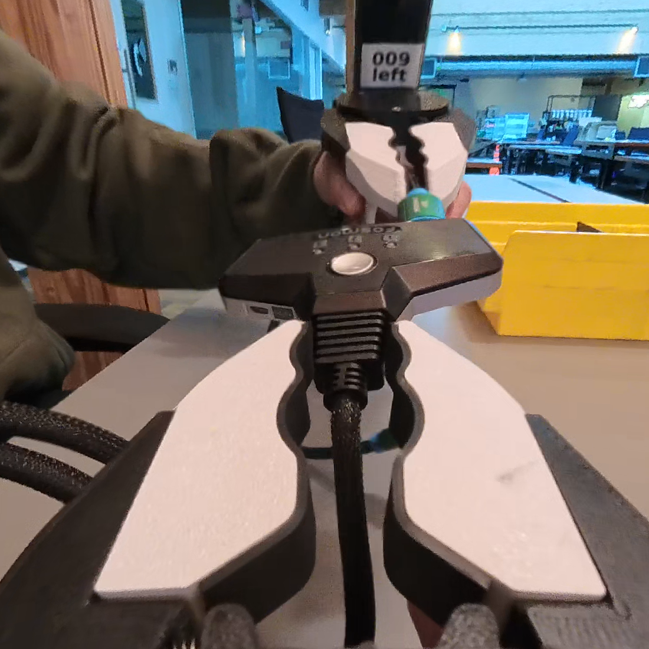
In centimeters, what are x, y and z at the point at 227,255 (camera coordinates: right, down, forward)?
(-8.6, -5.9, 44.4)

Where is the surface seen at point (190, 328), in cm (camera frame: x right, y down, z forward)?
(-13.0, 0.7, 47.8)

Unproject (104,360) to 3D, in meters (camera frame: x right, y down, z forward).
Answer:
(-0.437, 0.081, 0.982)

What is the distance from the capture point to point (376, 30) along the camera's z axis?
0.982 feet

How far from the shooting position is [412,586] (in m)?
0.07

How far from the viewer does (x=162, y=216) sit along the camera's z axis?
432mm

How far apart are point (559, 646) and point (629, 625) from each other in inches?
0.40

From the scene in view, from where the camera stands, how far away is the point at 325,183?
339mm

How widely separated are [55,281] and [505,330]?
873 millimetres

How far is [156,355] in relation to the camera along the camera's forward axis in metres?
0.42

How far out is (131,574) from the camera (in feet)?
0.21

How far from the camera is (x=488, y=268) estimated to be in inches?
6.19

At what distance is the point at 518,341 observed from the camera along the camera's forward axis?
0.44 m

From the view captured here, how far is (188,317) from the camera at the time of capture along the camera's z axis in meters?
0.51
